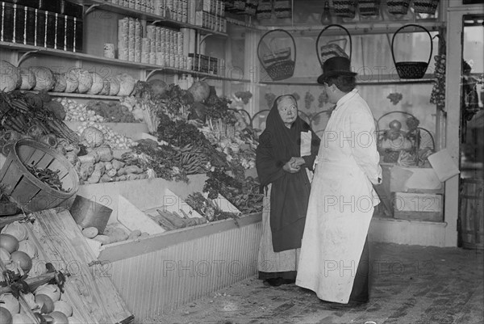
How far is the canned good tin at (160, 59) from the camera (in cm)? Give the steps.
Opposite edges: (160, 51), (160, 65)
True size ~ 16.2 cm
Size in pixels = 65 - 51 = 14 px
Focal length ~ 680 px
Distance = focal length * true size / size in pixels = 680 * 16.2 / 14 = 786.9 cm
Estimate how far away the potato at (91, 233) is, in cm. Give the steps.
Opposite edges: (82, 232), (98, 232)
True size ~ 12.0 cm
Size in pixels = 98 - 82 = 16 px
Distance = focal length * true size / size in pixels = 680 * 12.0 / 16 = 510.0 cm
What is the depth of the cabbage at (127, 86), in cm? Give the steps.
Opposite edges: (125, 73), (125, 96)
True size ~ 24.3 cm
Size in pixels = 96 - 73 = 23 px
Distance = focal length * true size / size in pixels = 680 * 24.3 / 23 = 718.4 cm
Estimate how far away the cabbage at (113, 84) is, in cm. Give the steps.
Opposite edges: (112, 76), (113, 95)
True size ~ 20.2 cm
Size in pixels = sqrt((113 - 112)**2 + (95 - 76)**2) = 19 px
Distance = focal length * true size / size in pixels = 680 * 20.2 / 19 = 722.9 cm
